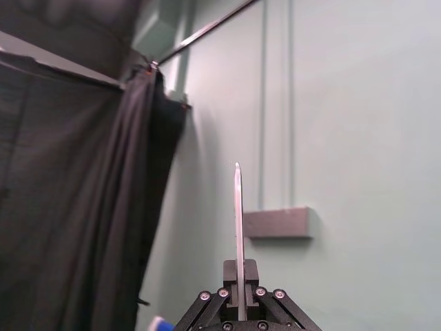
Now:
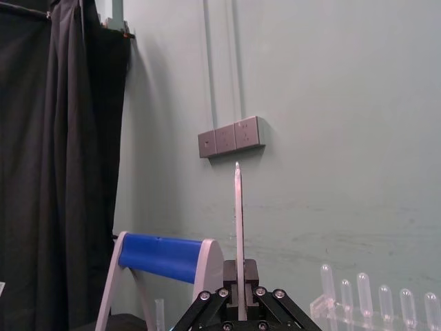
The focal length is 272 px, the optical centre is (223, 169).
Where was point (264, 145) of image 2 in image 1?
[311, 238]
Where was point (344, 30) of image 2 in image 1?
[406, 136]
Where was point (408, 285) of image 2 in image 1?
out of view
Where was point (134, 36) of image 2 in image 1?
[191, 107]
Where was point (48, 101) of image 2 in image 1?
[107, 161]
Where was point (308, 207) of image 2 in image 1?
[359, 319]
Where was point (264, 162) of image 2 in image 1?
[310, 255]
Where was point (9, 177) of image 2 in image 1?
[58, 228]
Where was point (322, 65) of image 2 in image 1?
[382, 167]
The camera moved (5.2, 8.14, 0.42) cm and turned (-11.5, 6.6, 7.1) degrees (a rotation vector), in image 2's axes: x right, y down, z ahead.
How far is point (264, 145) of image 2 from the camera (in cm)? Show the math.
In image 1: (311, 238)
Lens distortion: small
Without the rotation = (311, 238) rotated by (11.5, -6.6, -7.1) degrees = (280, 172)
Disparity in y = 172 - 145 = 27 px
Pixels from centre = 172 - 169 = 3 px
Depth = (focal length * move down - pixels from centre * move ahead) / disparity = (272 * 8.14 - 3 * 0.42) / 27 = (2214.08 - 1.26) / 27 = 2212.82 / 27 = 82.0 cm
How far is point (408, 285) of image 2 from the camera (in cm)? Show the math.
In image 1: out of view, so can't triangulate
Estimated depth ≈ 56.8 cm
